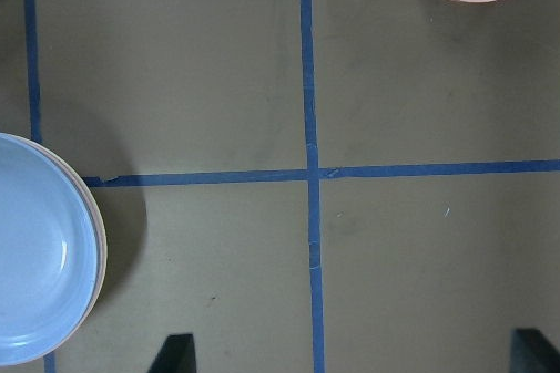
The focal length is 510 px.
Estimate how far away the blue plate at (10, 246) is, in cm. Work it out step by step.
Actual span: about 19.1 cm
Opposite edges: (30, 141), (30, 361)
Apparent span = 361 - 141 = 220 px
Depth = focal length * actual span / apparent span = 510 * 19.1 / 220 = 44.3 cm
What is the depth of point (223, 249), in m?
0.464
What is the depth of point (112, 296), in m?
0.466
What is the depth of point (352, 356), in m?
0.467
